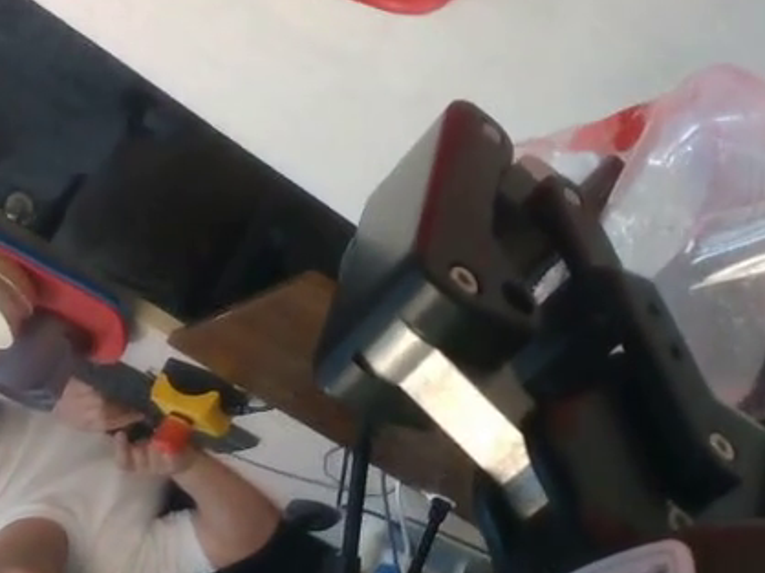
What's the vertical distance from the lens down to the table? 30.8 centimetres
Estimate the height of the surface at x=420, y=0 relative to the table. 1.8 centimetres
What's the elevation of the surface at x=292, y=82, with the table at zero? 0.0 centimetres
